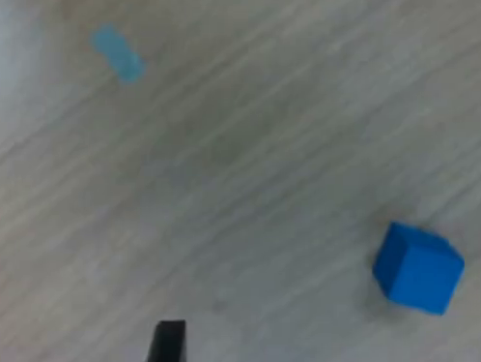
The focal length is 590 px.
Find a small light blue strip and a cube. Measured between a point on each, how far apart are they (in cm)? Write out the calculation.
Small light blue strip: pixel (109, 43), depth ≈ 24.1 cm
Cube: pixel (418, 267), depth ≈ 24.2 cm
Offset across the image ≈ 15.6 cm
Depth offset = 24.2 − 24.1 = 0.1 cm
Total distance = √(offset across the image² + depth offset²) = √(15.6² + 0.1²) = 15.6 cm
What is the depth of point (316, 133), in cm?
25.4
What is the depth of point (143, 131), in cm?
25.0
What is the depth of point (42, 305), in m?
0.267
